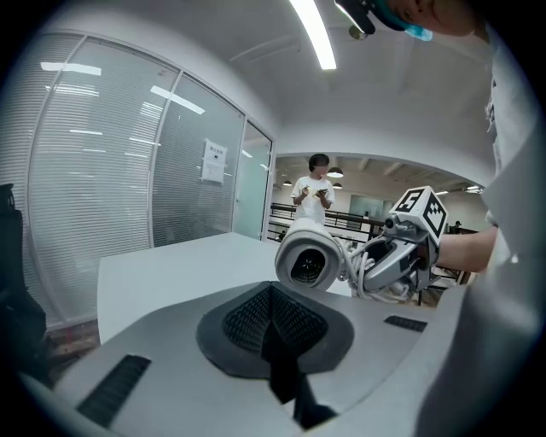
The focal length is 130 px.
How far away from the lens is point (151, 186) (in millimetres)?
864

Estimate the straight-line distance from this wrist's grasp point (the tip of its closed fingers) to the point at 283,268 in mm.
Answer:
26

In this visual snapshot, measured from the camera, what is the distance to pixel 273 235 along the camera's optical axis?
340.3 centimetres

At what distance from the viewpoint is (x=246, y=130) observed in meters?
1.78

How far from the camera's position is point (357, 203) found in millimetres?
5557

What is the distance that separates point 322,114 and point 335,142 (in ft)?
2.28

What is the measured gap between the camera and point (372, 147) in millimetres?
1723

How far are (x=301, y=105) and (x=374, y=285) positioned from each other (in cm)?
339.2

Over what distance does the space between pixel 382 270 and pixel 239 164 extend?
191.2 cm

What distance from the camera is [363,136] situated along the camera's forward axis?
69.65 inches

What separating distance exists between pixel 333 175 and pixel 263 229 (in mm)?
2629

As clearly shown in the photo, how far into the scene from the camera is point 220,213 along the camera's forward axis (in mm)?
1634

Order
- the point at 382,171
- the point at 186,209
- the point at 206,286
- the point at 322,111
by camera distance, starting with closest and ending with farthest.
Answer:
the point at 206,286, the point at 186,209, the point at 322,111, the point at 382,171

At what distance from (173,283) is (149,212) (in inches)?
35.81

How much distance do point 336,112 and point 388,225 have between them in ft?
9.70

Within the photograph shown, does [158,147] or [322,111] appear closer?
[158,147]

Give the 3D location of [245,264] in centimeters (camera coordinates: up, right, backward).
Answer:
(-23.5, -12.8, -63.7)

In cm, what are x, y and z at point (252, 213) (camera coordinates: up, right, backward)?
(8.9, -32.6, -231.2)

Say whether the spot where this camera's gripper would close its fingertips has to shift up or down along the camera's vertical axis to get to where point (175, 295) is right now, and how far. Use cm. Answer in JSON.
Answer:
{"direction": "down", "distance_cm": 20.1}

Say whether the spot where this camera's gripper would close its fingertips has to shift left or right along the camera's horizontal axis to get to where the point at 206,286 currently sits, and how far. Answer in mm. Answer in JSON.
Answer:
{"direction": "left", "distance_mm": 243}

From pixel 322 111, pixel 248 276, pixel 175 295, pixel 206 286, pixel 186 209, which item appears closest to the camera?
pixel 175 295

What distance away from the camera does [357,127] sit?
1.79 m

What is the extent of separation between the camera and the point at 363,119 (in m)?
1.72

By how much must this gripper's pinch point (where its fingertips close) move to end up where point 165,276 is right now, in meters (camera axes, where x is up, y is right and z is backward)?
(-0.179, -0.428, -0.301)

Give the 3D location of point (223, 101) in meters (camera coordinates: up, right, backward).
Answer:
(1.498, -0.590, -1.259)

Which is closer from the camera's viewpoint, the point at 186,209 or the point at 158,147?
the point at 158,147

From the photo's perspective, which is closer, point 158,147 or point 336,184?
point 158,147
